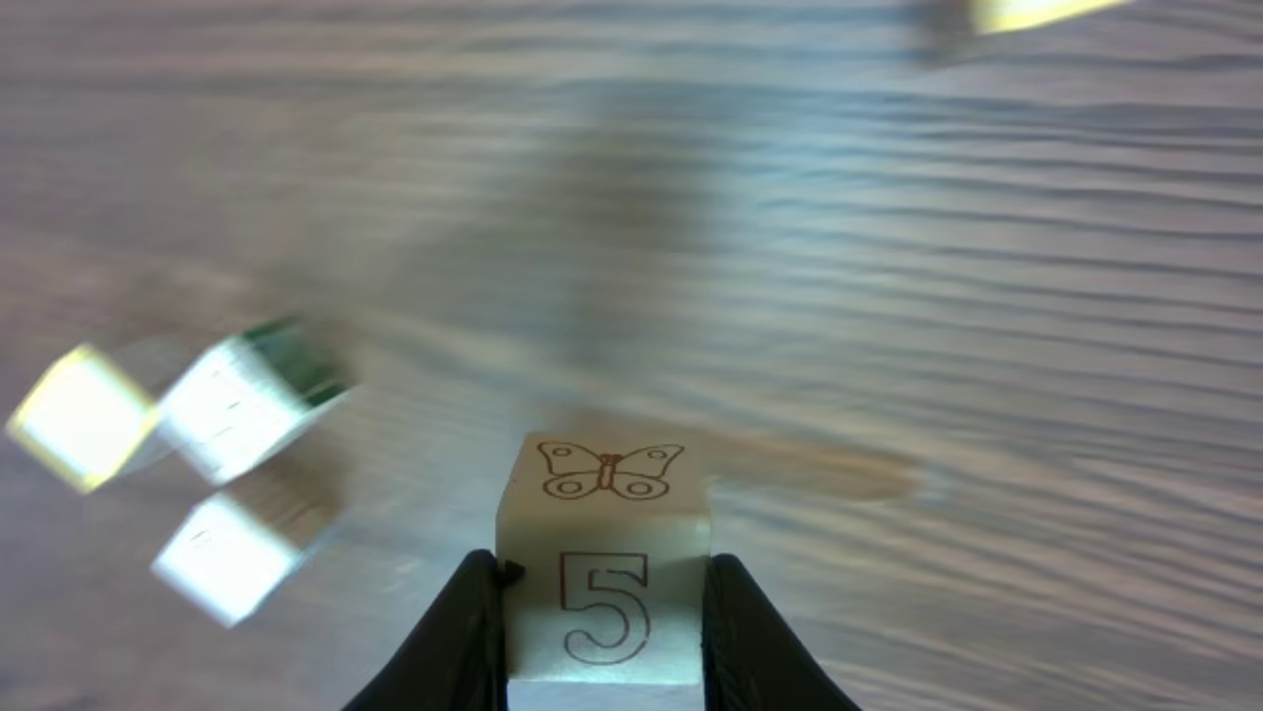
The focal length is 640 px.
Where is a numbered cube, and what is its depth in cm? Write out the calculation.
Location: (602, 520)
Edges: (497, 554), (706, 564)
Apparent size = √((706 - 497)² + (564 - 554)²) = 209 px
Real size ≈ 2.8 cm
Depth = focal length · real size / apparent size = 640 · 2.8 / 209 = 8.6 cm
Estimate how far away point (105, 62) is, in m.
0.186
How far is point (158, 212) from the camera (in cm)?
19.4
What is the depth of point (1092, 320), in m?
0.185
